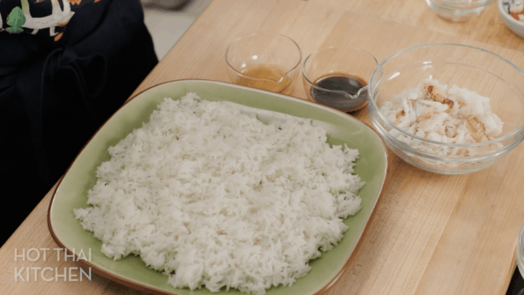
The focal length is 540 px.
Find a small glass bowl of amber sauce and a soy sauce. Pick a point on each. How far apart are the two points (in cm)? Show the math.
Small glass bowl of amber sauce: at (264, 61), depth ≈ 58.8 cm
Soy sauce: at (340, 86), depth ≈ 53.4 cm
Offset in the image plane ≈ 8.2 cm
Depth offset = 58.8 − 53.4 = 5.4 cm
Distance = √(offset in the image plane² + depth offset²) = √(8.2² + 5.4²) = 9.8 cm
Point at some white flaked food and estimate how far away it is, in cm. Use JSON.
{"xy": [444, 119], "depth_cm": 46.7}
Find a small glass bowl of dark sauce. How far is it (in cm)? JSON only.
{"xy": [338, 76], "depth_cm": 54.3}
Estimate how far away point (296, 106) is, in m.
0.508
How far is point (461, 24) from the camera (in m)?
0.621
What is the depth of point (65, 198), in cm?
45.6
